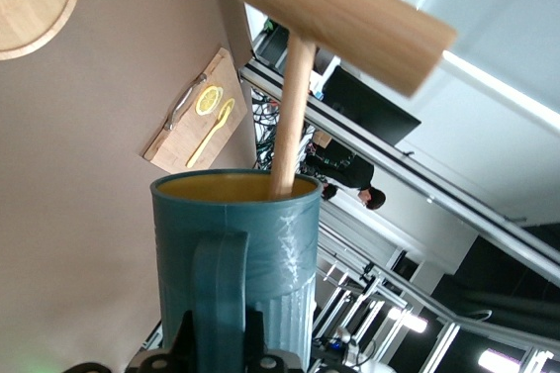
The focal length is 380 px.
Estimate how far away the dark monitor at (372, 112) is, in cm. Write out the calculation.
Actual size ≈ 30.8 cm
Opposite edges: (326, 81), (405, 134)
Apparent size = sqrt((405 - 326)^2 + (134 - 81)^2) = 95 px
Distance = focal length * actual size / apparent size = 380 * 30.8 / 95 = 123.2 cm
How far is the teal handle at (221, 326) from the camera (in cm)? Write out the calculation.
Actual size ≈ 1.7 cm
Opposite edges: (195, 325), (245, 327)
Apparent size = sqrt((245 - 195)^2 + (327 - 325)^2) = 50 px
Distance = focal length * actual size / apparent size = 380 * 1.7 / 50 = 12.9 cm
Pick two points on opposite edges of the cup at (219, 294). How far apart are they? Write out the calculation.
Actual size ≈ 6.7 cm
Opposite edges: (161, 296), (313, 291)
Apparent size = sqrt((313 - 161)^2 + (296 - 291)^2) = 152 px
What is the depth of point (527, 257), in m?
0.683
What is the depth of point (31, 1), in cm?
30.2
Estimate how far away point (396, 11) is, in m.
0.111
